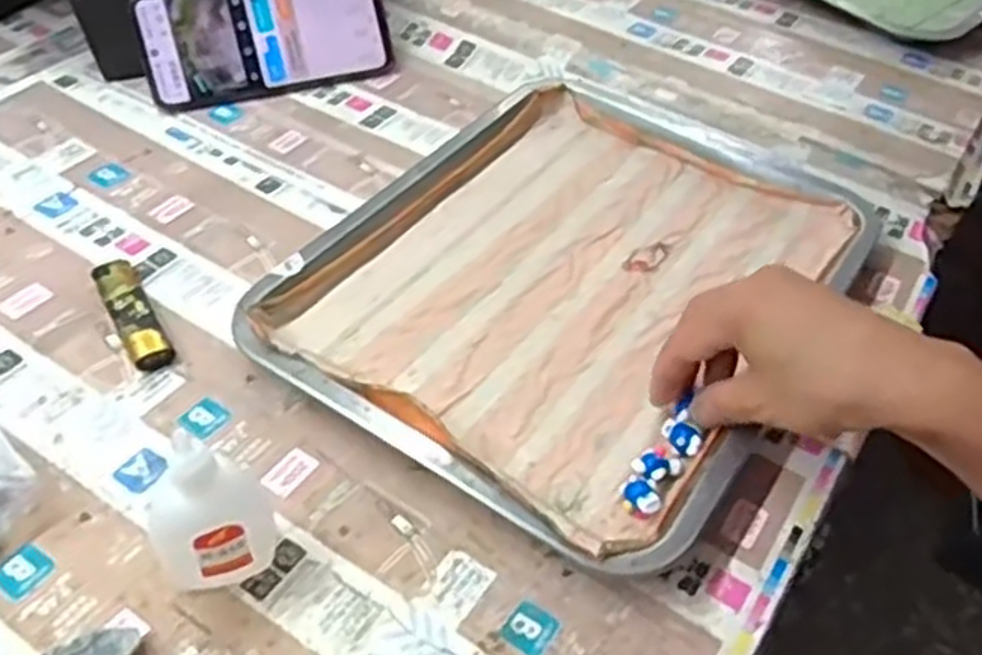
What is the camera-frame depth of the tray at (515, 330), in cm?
52.7
